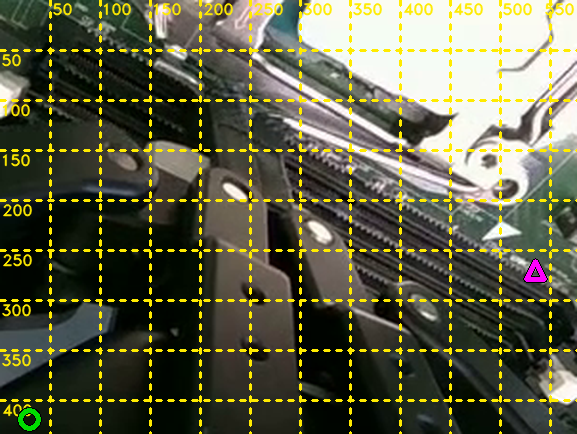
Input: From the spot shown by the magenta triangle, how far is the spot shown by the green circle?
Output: approx. 0.148 m
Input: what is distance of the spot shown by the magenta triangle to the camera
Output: approx. 0.192 m
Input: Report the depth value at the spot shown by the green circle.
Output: approx. 0.068 m
